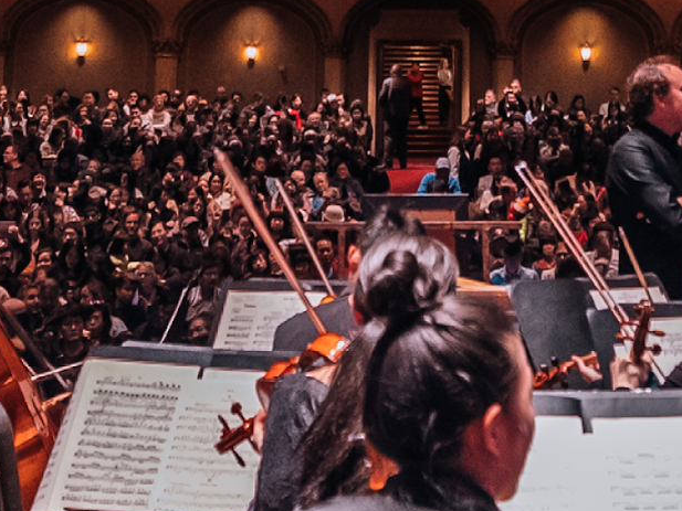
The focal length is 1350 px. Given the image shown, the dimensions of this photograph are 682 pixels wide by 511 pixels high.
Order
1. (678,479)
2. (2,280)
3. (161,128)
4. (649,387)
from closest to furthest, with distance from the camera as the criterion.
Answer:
(678,479) → (649,387) → (2,280) → (161,128)

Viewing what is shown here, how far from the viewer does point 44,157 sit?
12.3m

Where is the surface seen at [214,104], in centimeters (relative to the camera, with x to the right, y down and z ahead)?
(-162, -199, 1767)

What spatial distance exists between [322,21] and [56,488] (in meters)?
15.7

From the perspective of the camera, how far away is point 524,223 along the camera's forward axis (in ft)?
32.3

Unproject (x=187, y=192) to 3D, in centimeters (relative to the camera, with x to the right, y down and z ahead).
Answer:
(-124, -53, 1120)

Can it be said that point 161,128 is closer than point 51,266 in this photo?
No

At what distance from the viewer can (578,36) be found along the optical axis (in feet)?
59.7

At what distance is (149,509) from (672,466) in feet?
4.44

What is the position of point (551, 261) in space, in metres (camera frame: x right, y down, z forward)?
(1.38, 0.03, 8.79)

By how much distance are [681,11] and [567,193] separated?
25.6 feet

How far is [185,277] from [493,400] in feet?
25.9

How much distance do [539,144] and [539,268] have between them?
383cm

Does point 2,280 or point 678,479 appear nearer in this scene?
point 678,479

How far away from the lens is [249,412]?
3.18 metres

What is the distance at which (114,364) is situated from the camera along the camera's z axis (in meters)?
3.22

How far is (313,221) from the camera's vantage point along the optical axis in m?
9.56

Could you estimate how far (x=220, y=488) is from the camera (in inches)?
122

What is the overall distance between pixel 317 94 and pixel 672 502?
16482 millimetres

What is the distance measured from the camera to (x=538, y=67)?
59.9 ft

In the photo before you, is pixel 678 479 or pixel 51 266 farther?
pixel 51 266

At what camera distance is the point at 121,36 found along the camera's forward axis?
18.5m

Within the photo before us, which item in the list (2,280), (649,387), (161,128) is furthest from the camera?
(161,128)
